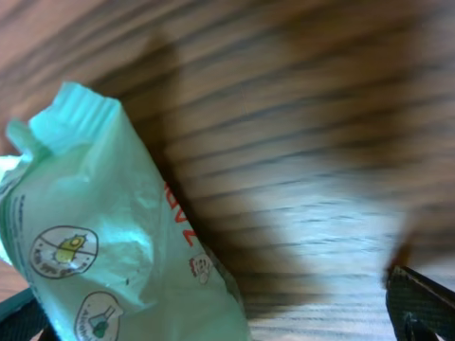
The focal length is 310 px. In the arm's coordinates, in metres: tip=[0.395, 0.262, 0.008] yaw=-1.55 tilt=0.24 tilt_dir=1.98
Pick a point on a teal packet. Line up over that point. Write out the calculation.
Teal packet: pixel (95, 236)
Going straight down, the gripper lands at: (245, 249)
Gap right in the image: about -0.028 m
Gap up in the image: about 0.029 m
Image right, in the arm's axes = (cos(yaw), sin(yaw)) = (cos(-1.55), sin(-1.55)) = (0.021, -1.000)
Image up, in the arm's axes = (-sin(yaw), cos(yaw)) = (1.000, 0.021)
Move = gap right * image right + gap up * image up = -0.028 * (0.021, -1.000) + 0.029 * (1.000, 0.021) = (0.028, 0.029) m
Target = tip + move = (0.395, 0.262) + (0.028, 0.029) = (0.423, 0.291) m
Length of the move = sqrt(0.028^2 + 0.029^2) = 0.040 m
Lined up already (within 0.02 m)? 0.040 >= 0.02, so no
